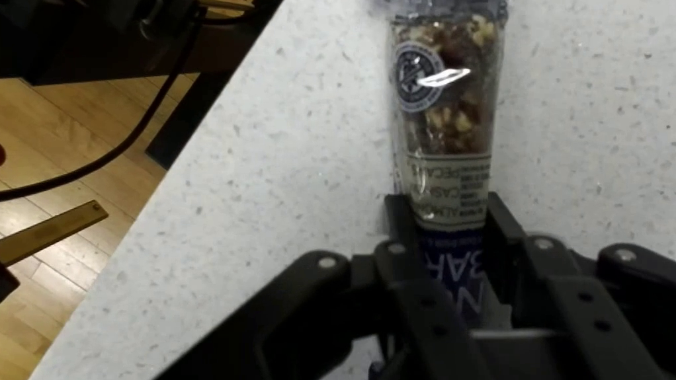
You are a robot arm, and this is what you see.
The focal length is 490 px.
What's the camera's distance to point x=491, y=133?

Approximately 5.8 in.

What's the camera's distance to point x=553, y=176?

Approximately 6.6 in.

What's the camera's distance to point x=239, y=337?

Approximately 3.8 in.

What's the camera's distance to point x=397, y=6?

Approximately 5.6 in.

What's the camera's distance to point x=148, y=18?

Approximately 8.5 in.

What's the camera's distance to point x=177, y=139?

Approximately 41.2 in.

